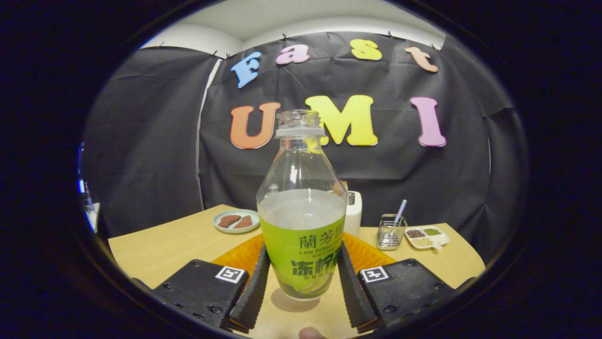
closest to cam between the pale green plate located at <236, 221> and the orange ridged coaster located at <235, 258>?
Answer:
The orange ridged coaster.
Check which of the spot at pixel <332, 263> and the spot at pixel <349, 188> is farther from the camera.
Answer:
The spot at pixel <349, 188>.
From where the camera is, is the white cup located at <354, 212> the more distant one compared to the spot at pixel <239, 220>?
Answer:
No.
